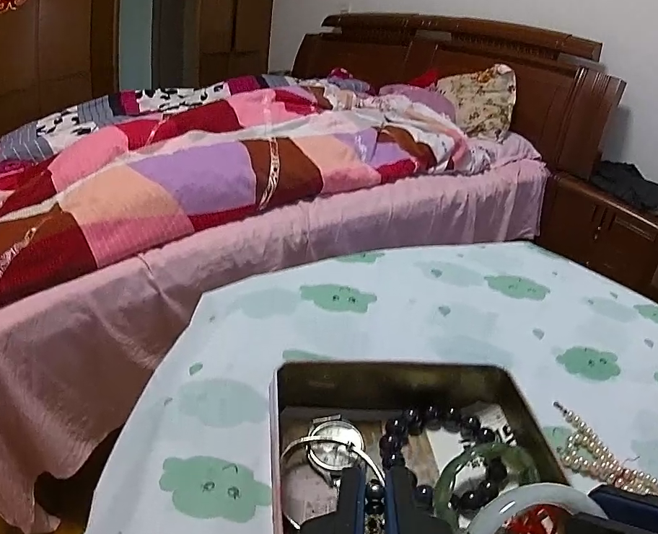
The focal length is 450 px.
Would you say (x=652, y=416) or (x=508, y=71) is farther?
(x=508, y=71)

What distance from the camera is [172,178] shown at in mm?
853

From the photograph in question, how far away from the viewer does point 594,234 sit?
4.838 ft

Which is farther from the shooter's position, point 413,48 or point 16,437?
point 413,48

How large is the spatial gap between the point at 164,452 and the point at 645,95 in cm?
206.3

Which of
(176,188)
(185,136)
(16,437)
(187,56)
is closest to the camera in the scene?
(16,437)

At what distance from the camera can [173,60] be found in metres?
3.166

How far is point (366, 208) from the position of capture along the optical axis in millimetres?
1086

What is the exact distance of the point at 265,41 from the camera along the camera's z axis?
3.333m

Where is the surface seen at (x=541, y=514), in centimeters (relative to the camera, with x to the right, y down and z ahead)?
(11.4, 12.8, 18.9)

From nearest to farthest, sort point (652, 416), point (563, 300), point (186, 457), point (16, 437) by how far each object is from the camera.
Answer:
point (186, 457) → point (652, 416) → point (563, 300) → point (16, 437)

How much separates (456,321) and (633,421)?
178 mm

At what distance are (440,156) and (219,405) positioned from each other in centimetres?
123.8

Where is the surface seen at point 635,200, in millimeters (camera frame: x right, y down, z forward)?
(1127, -316, 1380)

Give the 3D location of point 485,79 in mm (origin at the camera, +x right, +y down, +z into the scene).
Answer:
(641, -844, 1723)

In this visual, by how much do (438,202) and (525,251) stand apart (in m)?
0.745

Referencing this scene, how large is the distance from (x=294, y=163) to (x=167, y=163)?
30.2 centimetres

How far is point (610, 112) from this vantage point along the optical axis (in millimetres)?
1470

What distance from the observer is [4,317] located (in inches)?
23.99

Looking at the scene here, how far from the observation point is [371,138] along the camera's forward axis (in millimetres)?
1293

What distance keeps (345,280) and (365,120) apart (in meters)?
1.114

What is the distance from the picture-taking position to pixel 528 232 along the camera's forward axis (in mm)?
1605

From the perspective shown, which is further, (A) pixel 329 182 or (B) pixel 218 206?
(A) pixel 329 182
